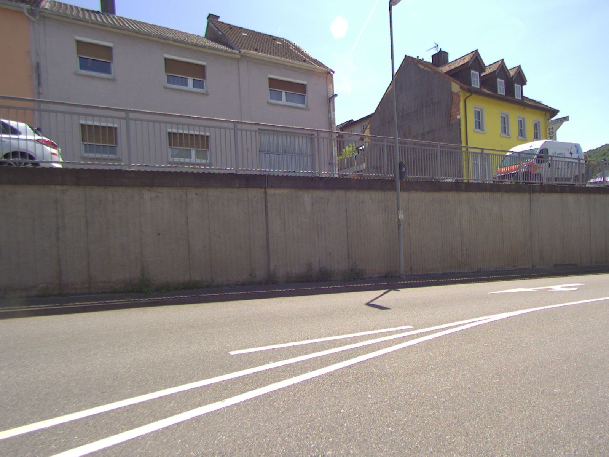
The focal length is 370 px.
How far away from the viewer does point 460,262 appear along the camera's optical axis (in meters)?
13.4

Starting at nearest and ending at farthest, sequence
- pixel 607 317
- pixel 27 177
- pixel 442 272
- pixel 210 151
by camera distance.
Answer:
pixel 607 317 → pixel 27 177 → pixel 442 272 → pixel 210 151

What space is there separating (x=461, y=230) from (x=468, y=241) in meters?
0.57

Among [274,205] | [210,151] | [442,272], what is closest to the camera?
[274,205]

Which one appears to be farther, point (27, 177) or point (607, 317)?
point (27, 177)

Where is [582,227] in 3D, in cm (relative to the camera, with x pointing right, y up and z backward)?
(1358, 6, -1769)

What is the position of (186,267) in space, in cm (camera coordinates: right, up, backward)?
(-274, -87, -885)

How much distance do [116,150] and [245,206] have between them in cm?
819

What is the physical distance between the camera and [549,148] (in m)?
17.8

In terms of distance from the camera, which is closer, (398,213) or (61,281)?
(61,281)

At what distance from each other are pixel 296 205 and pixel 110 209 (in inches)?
174

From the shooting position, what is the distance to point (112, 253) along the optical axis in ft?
26.7

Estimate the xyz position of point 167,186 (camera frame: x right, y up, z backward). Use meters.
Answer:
(-3.11, 0.93, -8.70)

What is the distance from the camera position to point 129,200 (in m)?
8.33

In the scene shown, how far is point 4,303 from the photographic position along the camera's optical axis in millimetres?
6768

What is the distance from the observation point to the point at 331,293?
8833 mm

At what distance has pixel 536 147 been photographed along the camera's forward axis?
56.8ft

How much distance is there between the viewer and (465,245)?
13584 millimetres

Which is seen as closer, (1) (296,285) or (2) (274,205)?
(1) (296,285)

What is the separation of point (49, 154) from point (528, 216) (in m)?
16.8

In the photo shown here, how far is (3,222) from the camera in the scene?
7313mm

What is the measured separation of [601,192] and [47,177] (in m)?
23.1

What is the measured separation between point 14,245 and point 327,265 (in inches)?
277
